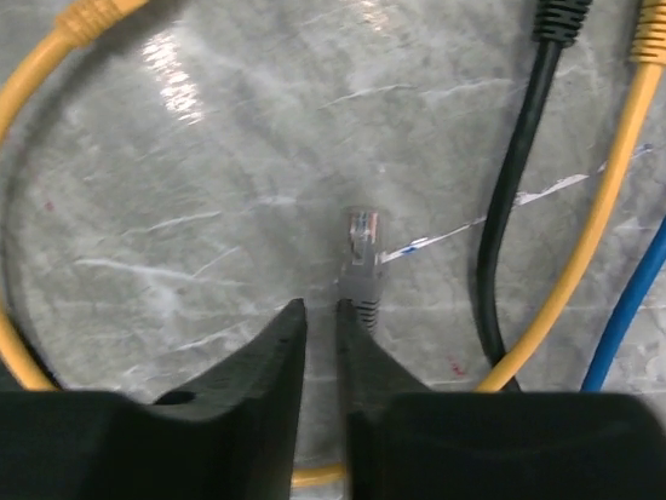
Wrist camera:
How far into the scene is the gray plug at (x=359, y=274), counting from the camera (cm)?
Approx. 15.7 centimeters.

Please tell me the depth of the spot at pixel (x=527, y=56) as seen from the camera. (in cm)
Approx. 13.9 centimeters.

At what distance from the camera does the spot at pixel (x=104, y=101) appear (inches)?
Approx. 5.4 inches.

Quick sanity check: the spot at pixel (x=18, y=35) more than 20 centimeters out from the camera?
No.

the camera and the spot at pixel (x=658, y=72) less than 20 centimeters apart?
Yes.

